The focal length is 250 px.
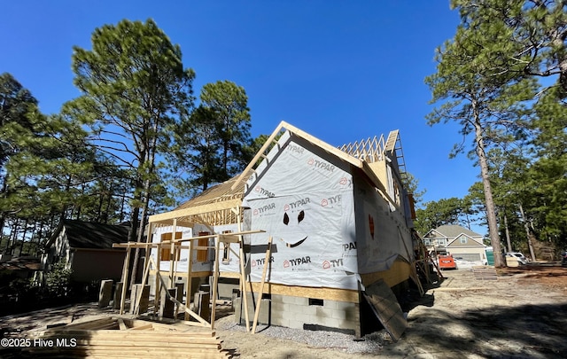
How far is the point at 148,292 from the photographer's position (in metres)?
10.6

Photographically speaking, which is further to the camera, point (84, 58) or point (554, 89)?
point (84, 58)

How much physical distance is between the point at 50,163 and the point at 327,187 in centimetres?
1472

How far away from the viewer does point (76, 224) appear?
21.9 metres

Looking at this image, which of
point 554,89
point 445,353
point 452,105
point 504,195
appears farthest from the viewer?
point 504,195

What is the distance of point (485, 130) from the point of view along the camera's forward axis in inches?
881

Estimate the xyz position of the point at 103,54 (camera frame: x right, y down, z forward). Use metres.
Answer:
(-11.45, -7.94, 15.96)

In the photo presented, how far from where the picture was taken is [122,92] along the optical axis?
15961 mm

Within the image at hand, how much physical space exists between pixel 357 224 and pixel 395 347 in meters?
3.04

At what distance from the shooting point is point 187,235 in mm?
15484

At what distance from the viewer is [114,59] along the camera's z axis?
16266 millimetres

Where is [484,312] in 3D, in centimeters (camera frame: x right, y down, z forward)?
(674, 446, 844)

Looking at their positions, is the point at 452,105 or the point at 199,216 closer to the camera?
the point at 199,216

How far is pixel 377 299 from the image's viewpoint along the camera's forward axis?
7238 millimetres

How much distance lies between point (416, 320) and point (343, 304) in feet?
9.56

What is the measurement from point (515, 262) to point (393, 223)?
2831 centimetres

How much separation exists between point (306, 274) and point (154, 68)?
55.2 feet

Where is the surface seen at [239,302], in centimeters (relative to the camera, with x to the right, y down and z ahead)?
(-151, 423, 862)

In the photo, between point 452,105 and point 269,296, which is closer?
point 269,296

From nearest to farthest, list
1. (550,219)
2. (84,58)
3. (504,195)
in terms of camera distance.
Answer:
(84,58) < (550,219) < (504,195)

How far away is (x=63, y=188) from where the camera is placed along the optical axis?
1552cm

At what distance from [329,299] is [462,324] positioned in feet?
12.7

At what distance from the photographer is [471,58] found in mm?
10750
